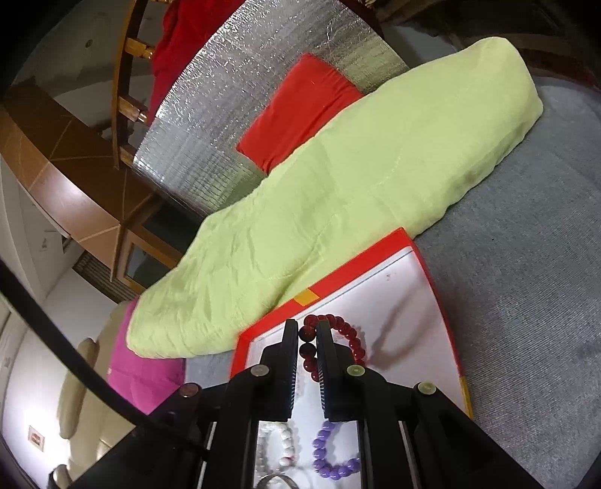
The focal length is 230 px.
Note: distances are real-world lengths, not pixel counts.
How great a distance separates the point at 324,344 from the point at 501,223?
16.7cm

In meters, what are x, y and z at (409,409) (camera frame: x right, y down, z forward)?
(0.037, 0.051, 0.064)

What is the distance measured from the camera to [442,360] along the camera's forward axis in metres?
0.119

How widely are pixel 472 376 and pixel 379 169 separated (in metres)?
0.192

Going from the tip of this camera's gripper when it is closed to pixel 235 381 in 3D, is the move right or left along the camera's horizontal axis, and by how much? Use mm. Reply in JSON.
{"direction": "left", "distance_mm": 26}

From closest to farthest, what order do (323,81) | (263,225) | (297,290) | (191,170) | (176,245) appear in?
(297,290) < (263,225) < (323,81) < (191,170) < (176,245)

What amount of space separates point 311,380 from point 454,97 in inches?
11.83

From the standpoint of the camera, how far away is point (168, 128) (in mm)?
628

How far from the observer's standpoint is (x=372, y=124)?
212mm

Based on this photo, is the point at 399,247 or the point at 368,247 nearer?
the point at 399,247

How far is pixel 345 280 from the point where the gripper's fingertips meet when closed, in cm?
10.1

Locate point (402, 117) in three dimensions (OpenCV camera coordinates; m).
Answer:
(0.098, -0.149, 0.182)

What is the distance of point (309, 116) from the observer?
550 mm

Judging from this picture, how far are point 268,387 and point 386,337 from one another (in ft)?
0.380

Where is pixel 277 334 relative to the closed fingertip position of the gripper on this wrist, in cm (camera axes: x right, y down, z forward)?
(-3.6, 5.2, 15.3)

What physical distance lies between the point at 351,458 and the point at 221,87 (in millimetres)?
889

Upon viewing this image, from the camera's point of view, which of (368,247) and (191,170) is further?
(191,170)

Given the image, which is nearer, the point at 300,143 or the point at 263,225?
the point at 263,225

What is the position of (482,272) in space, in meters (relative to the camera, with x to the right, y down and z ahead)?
(0.129, 0.005, 0.132)

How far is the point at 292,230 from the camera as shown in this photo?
0.860 ft

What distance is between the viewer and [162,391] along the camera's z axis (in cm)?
42.5

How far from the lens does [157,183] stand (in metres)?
0.788

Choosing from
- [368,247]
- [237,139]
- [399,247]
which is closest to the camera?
[399,247]

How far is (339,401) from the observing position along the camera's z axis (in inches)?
2.75

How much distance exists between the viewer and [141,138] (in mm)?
734

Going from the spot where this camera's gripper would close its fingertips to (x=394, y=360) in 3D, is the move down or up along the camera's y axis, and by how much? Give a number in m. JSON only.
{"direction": "down", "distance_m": 0.032}
